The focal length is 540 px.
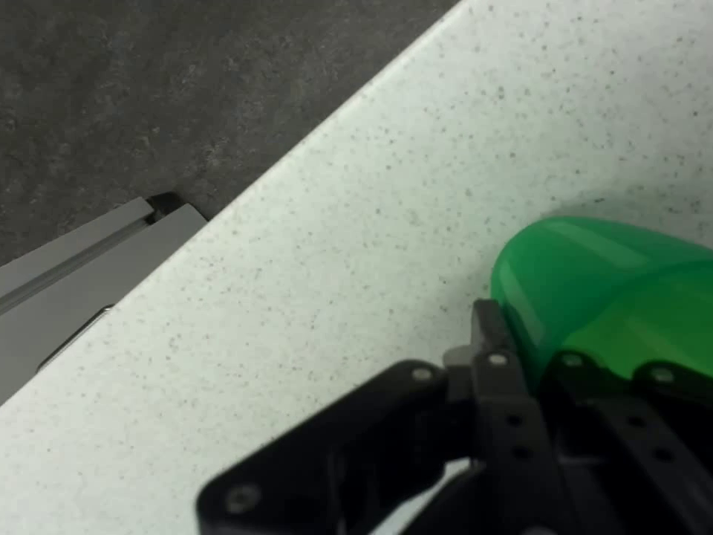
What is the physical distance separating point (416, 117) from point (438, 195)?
3.2 centimetres

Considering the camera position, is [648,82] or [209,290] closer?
[648,82]

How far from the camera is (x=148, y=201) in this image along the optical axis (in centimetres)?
114.8

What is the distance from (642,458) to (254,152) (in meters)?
1.153

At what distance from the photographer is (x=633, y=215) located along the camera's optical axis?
0.203 meters

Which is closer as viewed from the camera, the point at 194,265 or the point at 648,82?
the point at 648,82

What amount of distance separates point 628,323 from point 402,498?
0.113 metres

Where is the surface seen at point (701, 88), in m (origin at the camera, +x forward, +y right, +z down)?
(0.182, 0.120, -0.063)

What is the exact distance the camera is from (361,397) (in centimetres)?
11.3

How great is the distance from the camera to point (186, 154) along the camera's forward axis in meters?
1.200

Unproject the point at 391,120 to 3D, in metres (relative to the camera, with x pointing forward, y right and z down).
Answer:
(0.207, 0.014, -0.056)

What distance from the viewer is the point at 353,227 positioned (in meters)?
0.226

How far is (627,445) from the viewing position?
3.46 inches

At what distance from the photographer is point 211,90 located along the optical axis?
1136 mm

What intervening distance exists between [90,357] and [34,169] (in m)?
1.189

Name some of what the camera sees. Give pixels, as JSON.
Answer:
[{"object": "cup", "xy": [694, 319]}]

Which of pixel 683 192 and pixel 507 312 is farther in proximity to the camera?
pixel 683 192

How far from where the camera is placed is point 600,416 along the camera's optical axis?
9.6cm
